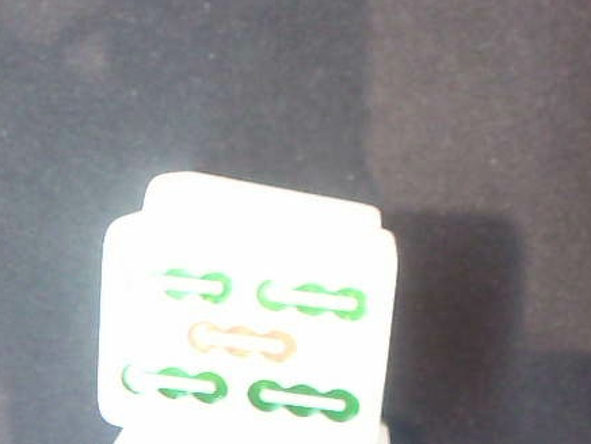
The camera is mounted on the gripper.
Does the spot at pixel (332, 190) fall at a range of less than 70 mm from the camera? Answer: no
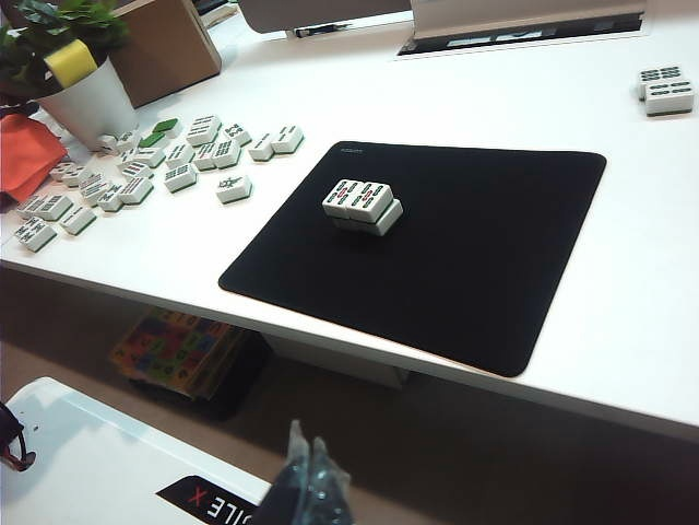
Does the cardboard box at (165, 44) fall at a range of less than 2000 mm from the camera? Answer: yes
